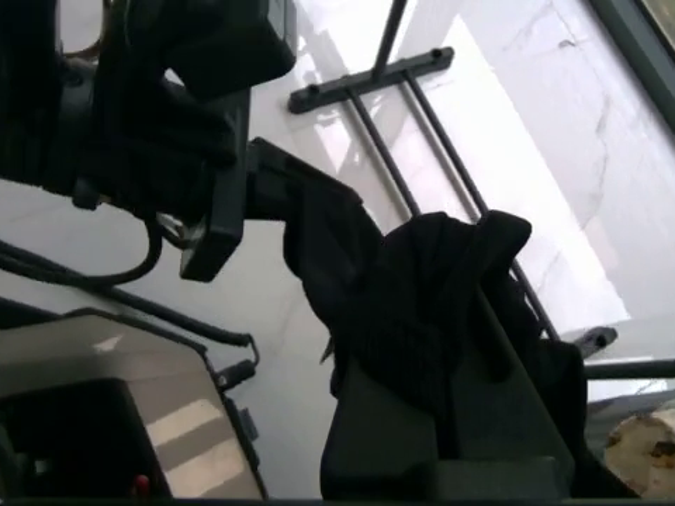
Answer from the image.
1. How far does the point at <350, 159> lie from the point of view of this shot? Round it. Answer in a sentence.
In this image, the depth of the point at <350, 159> is roughly 97 centimeters.
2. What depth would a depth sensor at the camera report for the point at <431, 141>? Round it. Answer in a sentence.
The distance from the camera to the point at <431, 141> comes out to 99 centimeters.
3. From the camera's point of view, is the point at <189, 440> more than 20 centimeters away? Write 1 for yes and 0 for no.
1
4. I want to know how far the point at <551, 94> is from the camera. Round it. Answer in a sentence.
The estimated depth of the point at <551, 94> from the camera is 108 centimeters.
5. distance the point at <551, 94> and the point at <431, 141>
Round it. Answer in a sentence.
Measured in 3D, the distance from the point at <551, 94> to the point at <431, 141> is 36 centimeters.
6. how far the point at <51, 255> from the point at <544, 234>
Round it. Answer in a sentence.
The point at <51, 255> and the point at <544, 234> sit about 96 centimeters from each other.
